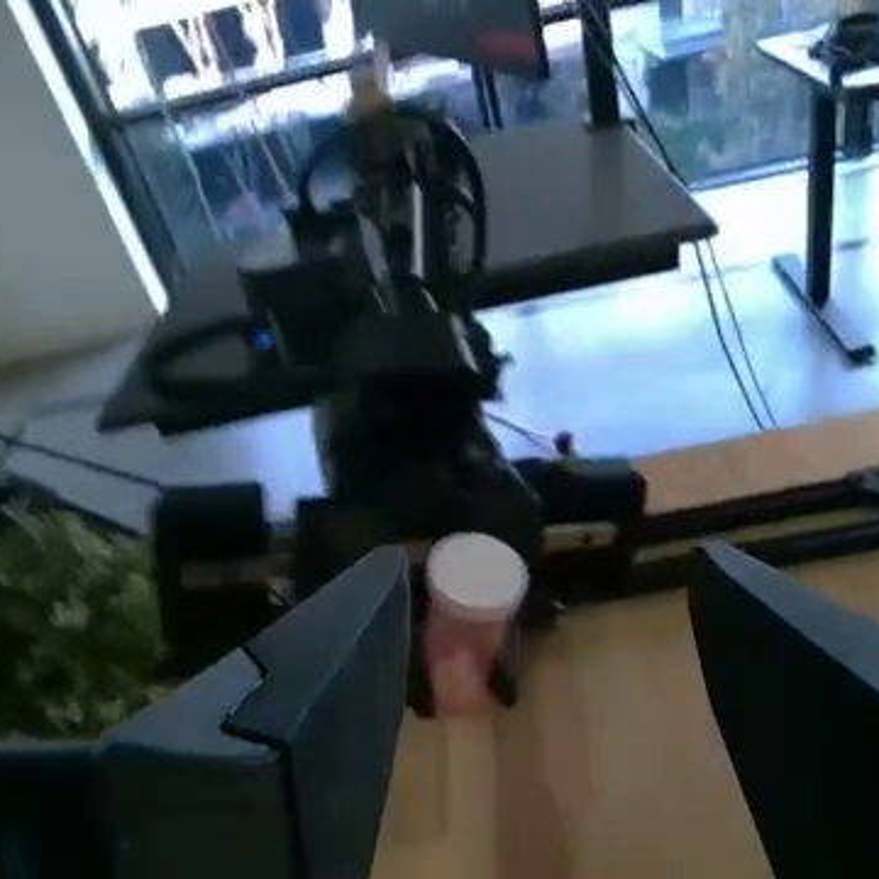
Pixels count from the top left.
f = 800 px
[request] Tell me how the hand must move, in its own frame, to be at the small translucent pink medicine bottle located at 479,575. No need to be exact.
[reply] 13 millimetres to the left / 55 millimetres down / 95 millimetres forward
